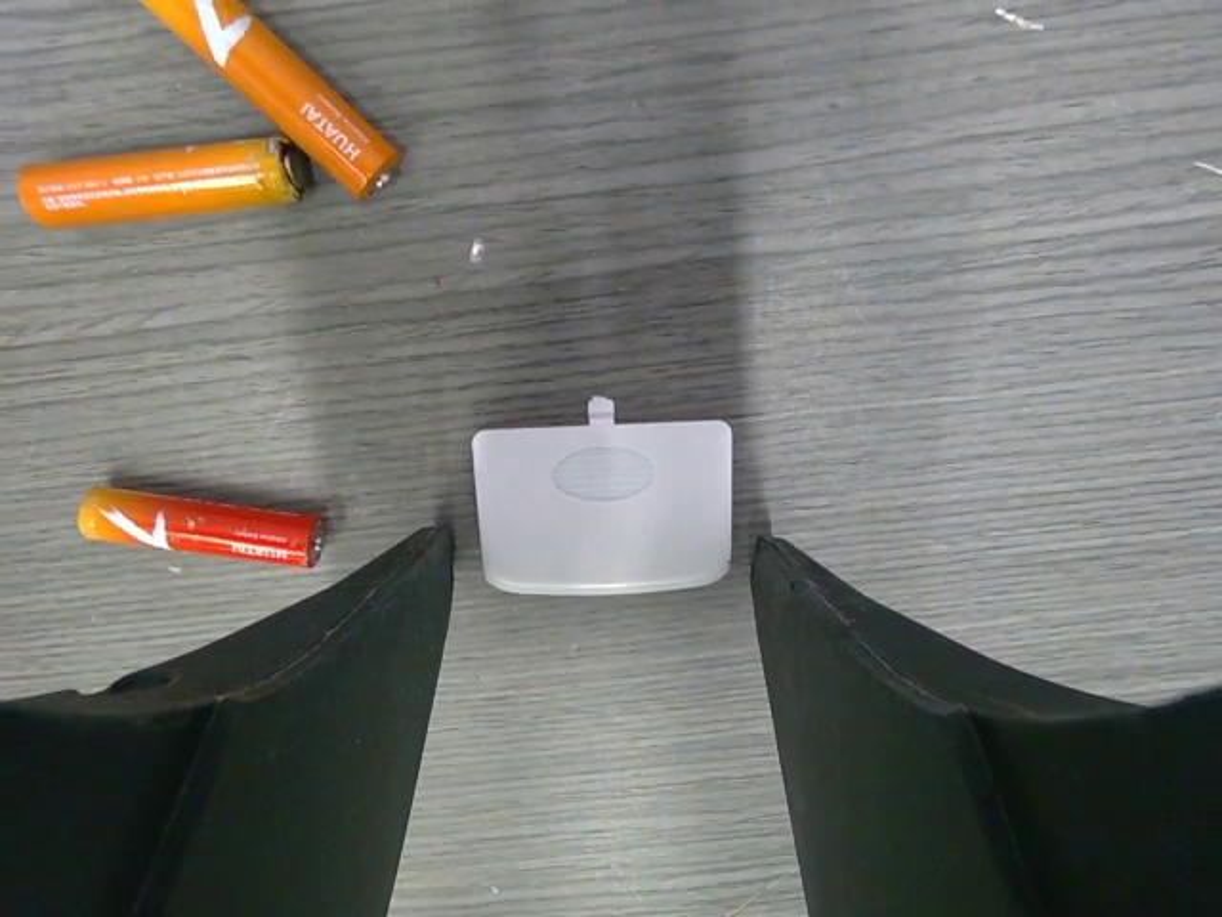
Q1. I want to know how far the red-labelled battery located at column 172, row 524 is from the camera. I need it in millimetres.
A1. 138mm

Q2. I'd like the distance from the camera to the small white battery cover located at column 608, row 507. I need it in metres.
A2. 0.143m

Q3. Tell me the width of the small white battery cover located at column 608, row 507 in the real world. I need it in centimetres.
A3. 4.9cm

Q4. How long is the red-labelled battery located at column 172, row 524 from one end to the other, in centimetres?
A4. 4.4cm

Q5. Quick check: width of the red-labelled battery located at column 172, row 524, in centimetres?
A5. 1.0cm

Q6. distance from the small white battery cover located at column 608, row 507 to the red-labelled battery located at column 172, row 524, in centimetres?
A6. 8.1cm

